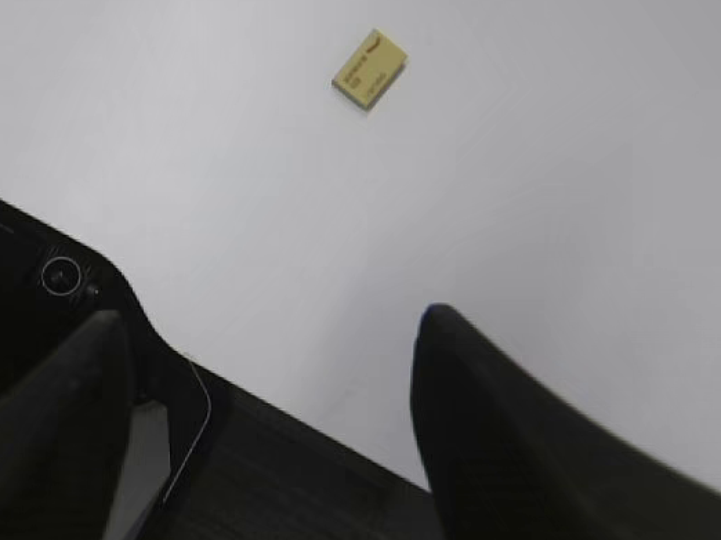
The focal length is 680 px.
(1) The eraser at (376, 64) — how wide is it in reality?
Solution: About 2.2 centimeters.
